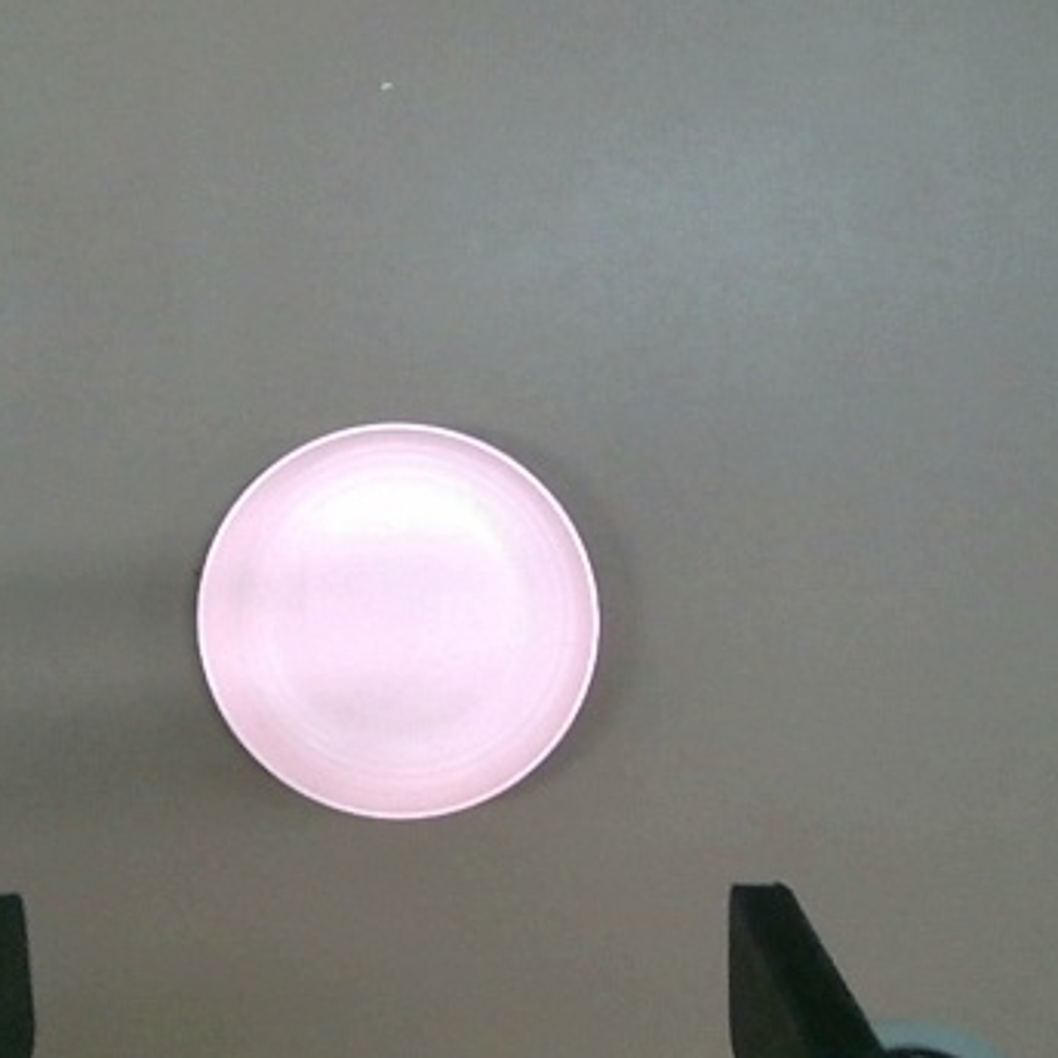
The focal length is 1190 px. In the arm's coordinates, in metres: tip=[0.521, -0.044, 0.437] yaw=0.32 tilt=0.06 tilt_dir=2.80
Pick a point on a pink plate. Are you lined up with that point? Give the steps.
Pink plate: at (401, 622)
Spot straight below the gripper: (473, 535)
Offset right in the picture ≈ -0.037 m
Offset up in the picture ≈ -0.045 m
Picture right, in the arm's axes = (cos(yaw), sin(yaw)) = (cos(0.32), sin(0.32)) = (0.949, 0.315)
Picture up, in the arm's axes = (-sin(yaw), cos(yaw)) = (-0.315, 0.949)
Move = offset right × picture right + offset up × picture up = -0.037 × (0.949, 0.315) + (-0.045) × (-0.315, 0.949) = (-0.021, -0.054) m
Target = tip + move = (0.521, -0.044) + (-0.021, -0.054) = (0.500, -0.098) m
Distance to move = √((-0.021)² + (-0.054)²) = 0.058 m
Lined up (within 0.02 m)? 0.058 ≥ 0.02, so no
